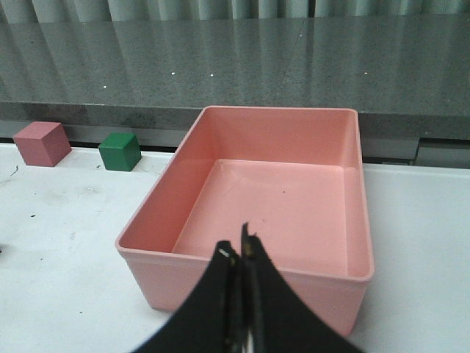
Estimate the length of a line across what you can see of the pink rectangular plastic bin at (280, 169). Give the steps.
Actual span ≈ 23.5 cm
Edges: (148, 194), (368, 225)
Span in the image = √((368 − 148)² + (225 − 194)²) = 222 px
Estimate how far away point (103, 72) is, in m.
0.792
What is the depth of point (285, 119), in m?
0.567
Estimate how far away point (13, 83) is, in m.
0.777
